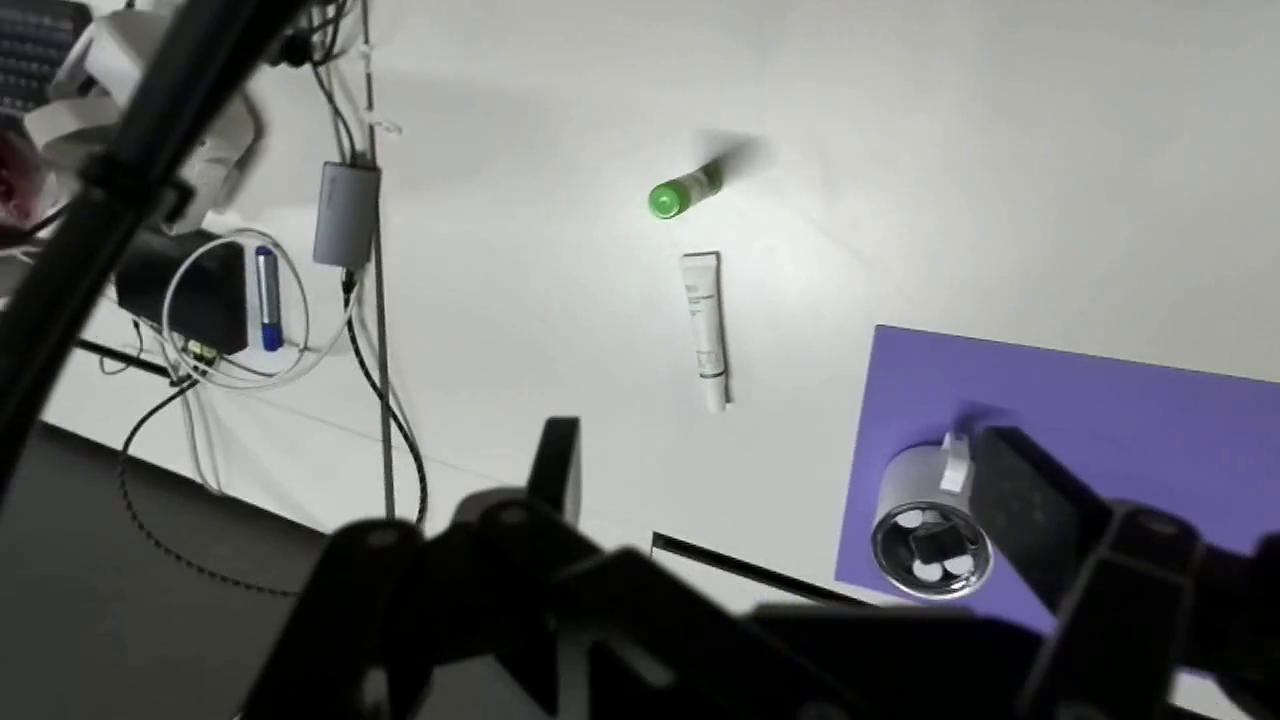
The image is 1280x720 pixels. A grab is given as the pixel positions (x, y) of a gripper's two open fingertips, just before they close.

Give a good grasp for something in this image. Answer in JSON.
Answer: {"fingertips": [[668, 165], [692, 222]]}

